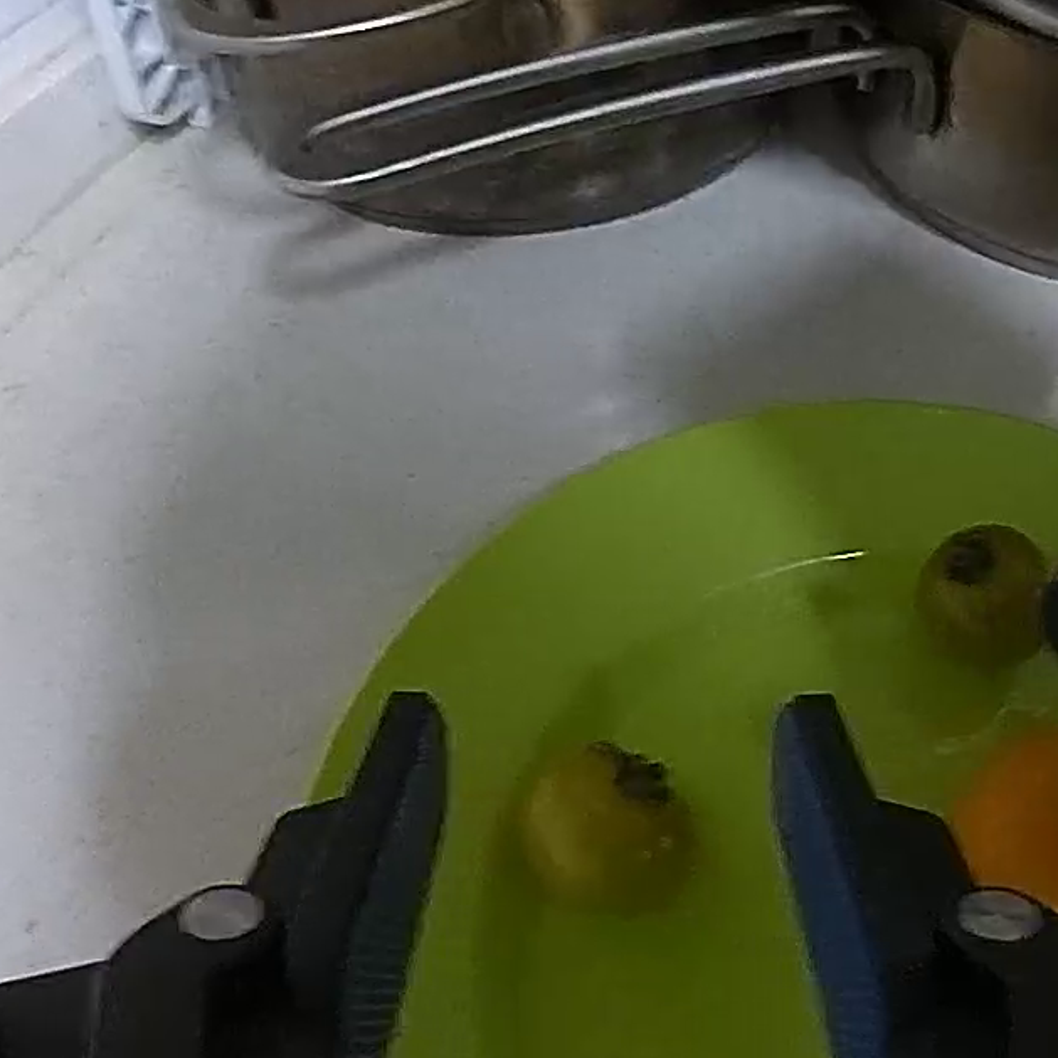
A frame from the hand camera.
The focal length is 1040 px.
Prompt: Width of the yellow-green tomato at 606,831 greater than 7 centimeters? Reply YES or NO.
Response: NO.

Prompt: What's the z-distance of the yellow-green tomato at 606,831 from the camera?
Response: 158 millimeters, roughly.

